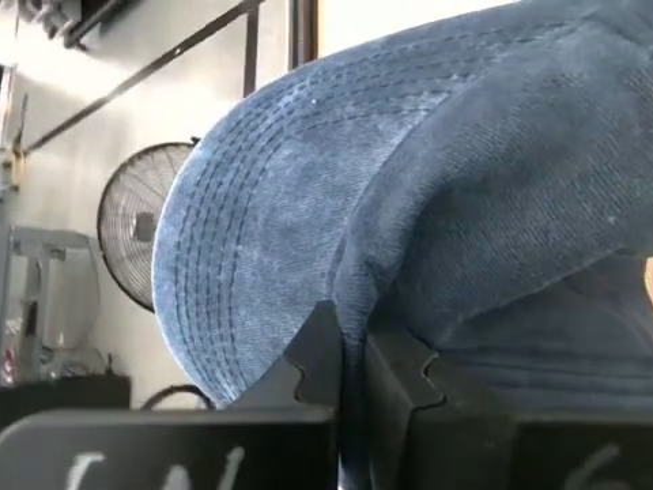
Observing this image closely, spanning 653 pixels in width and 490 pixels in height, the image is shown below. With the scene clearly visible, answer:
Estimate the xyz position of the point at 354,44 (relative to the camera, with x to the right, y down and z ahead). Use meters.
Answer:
(0.023, -0.167, 0.370)

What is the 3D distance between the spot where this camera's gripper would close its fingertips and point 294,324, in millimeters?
17

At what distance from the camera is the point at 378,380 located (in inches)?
3.03

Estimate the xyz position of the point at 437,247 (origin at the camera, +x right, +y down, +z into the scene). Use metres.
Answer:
(0.025, 0.001, 0.100)

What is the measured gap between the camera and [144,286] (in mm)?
1306

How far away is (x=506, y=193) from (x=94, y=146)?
330.0 centimetres

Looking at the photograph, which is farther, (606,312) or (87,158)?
(87,158)

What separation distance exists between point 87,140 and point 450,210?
3.407m

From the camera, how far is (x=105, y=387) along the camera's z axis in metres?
2.120

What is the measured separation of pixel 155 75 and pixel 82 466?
9.461ft

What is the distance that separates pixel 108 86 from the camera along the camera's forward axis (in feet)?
9.479

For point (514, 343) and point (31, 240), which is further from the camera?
point (31, 240)

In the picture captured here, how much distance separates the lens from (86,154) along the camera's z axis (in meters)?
2.960

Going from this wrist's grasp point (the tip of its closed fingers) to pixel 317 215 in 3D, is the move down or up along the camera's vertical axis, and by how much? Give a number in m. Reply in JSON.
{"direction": "up", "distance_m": 0.028}

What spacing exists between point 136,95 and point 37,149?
5.072 feet

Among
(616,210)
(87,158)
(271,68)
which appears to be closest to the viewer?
(616,210)

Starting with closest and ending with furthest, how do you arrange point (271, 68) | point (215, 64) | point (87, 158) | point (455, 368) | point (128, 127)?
point (455, 368) → point (271, 68) → point (215, 64) → point (128, 127) → point (87, 158)

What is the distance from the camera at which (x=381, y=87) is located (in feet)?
0.369

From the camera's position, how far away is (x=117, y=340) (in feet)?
7.517

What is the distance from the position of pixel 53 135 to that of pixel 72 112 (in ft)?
1.157

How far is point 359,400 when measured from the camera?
0.300 feet

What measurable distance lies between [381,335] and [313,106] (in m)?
0.064

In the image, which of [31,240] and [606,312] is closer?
[606,312]

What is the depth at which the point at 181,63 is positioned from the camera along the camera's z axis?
2.389m

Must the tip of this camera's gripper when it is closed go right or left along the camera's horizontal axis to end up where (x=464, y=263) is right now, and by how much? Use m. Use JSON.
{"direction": "right", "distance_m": 0.026}

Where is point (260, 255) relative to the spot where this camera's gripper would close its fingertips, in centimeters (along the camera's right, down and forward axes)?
(-2.4, -1.7, 1.2)

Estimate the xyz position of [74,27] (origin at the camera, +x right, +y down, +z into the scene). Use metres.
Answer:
(-1.884, -1.619, 3.189)
